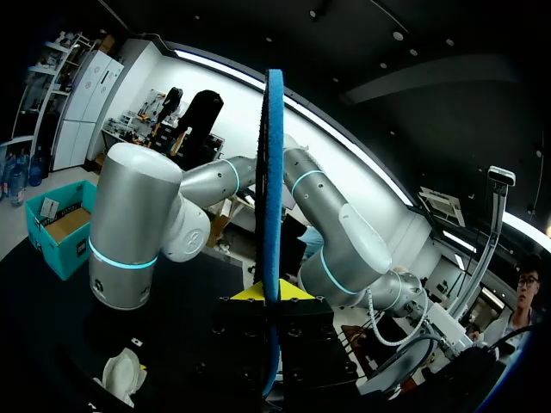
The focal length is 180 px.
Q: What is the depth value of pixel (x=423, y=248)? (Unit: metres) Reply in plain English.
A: The estimated depth of pixel (x=423, y=248) from the camera is 3.96 meters.
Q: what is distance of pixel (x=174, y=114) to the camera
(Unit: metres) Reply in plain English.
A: Pixel (x=174, y=114) lies at roughly 2.49 meters from the camera.
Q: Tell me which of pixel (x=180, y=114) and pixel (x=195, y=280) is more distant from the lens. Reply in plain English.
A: Between pixel (x=195, y=280) and pixel (x=180, y=114), the one that lies farther from the camera is pixel (x=180, y=114).
